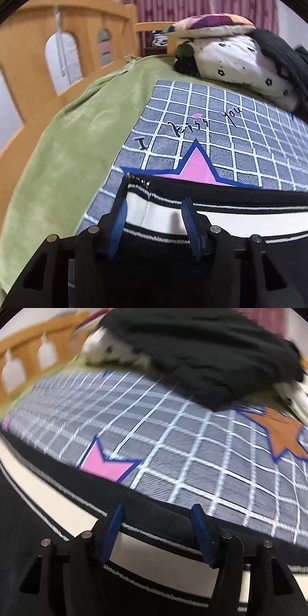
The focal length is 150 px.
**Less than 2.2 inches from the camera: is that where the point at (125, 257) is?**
No

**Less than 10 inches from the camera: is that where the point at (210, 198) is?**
Yes

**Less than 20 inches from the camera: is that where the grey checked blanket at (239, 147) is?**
Yes

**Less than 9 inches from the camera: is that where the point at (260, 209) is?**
Yes

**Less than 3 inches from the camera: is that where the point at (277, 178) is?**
No

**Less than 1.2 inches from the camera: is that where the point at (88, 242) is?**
No

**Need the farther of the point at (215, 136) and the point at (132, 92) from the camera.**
The point at (132, 92)

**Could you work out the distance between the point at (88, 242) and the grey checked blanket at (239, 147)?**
9.3 inches

